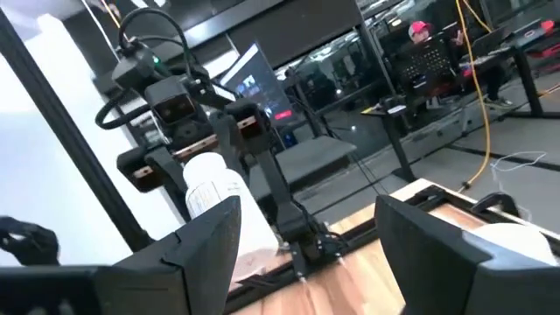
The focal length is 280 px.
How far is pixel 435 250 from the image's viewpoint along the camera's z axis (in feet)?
0.229

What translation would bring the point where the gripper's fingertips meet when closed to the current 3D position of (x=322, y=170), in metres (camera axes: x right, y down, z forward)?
(0.131, 0.031, 0.985)

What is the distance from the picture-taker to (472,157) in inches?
107.99

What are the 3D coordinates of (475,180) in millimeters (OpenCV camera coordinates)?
(1593, 198, 2362)

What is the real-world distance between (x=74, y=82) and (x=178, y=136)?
147.78 inches

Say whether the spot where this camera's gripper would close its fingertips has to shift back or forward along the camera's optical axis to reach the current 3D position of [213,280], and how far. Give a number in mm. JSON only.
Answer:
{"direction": "back", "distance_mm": 33}

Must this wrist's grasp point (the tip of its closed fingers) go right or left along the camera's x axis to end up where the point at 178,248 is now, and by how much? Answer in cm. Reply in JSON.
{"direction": "left", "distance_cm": 3.5}

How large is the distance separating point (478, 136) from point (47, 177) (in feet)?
13.777

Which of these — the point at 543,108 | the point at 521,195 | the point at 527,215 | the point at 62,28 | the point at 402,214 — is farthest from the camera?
the point at 62,28

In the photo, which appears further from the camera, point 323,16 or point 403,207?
point 323,16

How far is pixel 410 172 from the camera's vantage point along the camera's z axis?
9.345ft

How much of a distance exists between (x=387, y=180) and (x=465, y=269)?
3.256 metres

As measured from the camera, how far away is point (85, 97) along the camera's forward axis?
324.9 centimetres

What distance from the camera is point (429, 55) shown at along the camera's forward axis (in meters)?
2.243

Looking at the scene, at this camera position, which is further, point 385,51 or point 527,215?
point 385,51

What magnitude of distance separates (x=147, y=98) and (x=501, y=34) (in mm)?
3178

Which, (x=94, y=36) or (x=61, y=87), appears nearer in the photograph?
(x=61, y=87)

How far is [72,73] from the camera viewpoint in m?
3.208

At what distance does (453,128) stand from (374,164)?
3.410ft

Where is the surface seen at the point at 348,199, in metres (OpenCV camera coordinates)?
(0.697, 0.474, 3.144)

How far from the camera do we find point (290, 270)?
75.7 centimetres

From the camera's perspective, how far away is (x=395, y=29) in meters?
3.481

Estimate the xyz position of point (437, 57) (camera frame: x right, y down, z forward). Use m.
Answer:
(1.215, -0.798, 2.248)

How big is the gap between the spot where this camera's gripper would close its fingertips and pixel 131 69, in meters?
0.307

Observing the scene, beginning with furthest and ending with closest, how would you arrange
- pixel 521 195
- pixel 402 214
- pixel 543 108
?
1. pixel 543 108
2. pixel 521 195
3. pixel 402 214

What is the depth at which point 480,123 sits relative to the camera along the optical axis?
10.855 feet

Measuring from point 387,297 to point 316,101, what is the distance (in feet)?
10.780
